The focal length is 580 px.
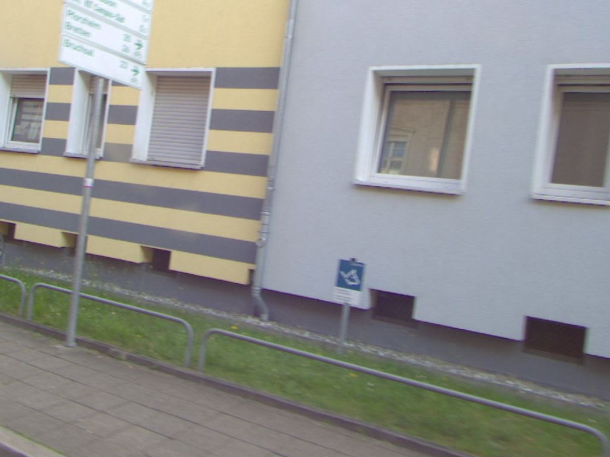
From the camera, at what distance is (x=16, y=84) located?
985cm

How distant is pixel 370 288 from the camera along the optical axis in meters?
6.91

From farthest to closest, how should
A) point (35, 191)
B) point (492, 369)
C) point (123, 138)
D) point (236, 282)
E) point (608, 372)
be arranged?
point (35, 191) → point (123, 138) → point (236, 282) → point (492, 369) → point (608, 372)

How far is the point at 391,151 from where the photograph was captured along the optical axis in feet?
24.9

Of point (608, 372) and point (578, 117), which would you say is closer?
point (608, 372)

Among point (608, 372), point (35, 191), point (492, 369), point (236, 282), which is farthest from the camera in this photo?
point (35, 191)

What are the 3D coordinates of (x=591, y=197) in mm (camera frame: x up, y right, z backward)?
(312, 2952, -6332)

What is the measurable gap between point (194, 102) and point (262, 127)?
1405 mm

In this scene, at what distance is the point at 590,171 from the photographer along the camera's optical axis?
6.39 m

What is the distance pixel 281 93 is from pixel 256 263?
213 centimetres

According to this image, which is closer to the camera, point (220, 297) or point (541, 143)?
point (541, 143)

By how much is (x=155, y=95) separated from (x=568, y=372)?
6488 millimetres

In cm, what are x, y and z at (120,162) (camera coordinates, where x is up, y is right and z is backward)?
(95, -276, -852)

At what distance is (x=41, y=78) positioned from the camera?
966cm

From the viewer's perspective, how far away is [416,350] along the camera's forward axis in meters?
6.76

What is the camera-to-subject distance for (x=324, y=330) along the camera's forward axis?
732 cm

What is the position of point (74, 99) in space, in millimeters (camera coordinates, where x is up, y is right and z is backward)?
(1978, -3677, -9028)

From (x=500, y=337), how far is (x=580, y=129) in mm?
2264

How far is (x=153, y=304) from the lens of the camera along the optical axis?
7721 mm

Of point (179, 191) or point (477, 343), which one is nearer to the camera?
point (477, 343)

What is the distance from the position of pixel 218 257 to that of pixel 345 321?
2186 mm

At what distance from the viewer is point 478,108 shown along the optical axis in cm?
654

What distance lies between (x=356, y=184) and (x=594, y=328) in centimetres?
285
